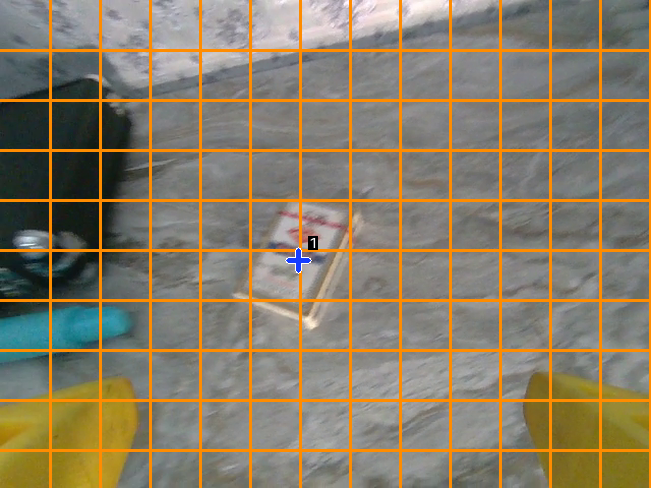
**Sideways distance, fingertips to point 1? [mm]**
It's 20 mm to the left.

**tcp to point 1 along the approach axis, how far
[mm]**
Looks like 177 mm.

